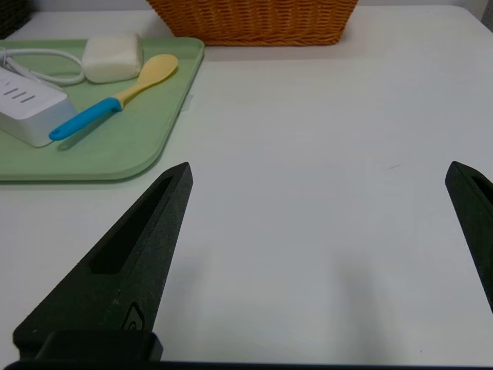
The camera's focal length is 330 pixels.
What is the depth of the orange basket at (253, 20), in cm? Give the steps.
Actual size ≈ 23.1 cm
Edges: (165, 23), (346, 23)
Size in pixels = 346 - 165 = 181 px
Distance = focal length * actual size / size in pixels = 330 * 23.1 / 181 = 42.1 cm
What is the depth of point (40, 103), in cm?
28.8
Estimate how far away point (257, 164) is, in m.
0.28
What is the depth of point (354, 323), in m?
0.18
